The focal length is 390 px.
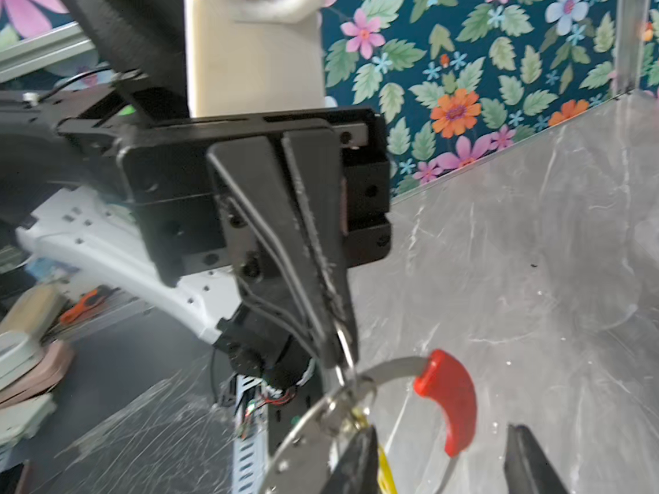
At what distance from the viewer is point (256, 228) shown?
0.134m

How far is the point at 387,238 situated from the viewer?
19.6cm

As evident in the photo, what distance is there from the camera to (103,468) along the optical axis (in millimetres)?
621

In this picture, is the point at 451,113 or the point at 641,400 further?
the point at 451,113

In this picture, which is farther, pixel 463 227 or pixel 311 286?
pixel 463 227

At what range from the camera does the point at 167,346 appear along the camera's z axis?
724mm

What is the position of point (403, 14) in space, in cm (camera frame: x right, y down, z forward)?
(12.0, -35.7, 61.0)

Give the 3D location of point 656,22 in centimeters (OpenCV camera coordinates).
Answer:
(59.3, -39.2, 56.9)

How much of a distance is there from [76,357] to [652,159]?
101.1 centimetres

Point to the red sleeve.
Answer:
(449,398)

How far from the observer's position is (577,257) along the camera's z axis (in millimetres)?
482

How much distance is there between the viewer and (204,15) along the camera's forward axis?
13.4 centimetres

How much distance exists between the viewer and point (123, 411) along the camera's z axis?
2.201 feet

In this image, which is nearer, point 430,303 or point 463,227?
point 430,303

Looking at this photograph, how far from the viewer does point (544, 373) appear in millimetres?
415

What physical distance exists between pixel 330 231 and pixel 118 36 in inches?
5.64

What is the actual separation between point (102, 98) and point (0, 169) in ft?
0.326

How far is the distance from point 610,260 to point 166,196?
52.8 centimetres
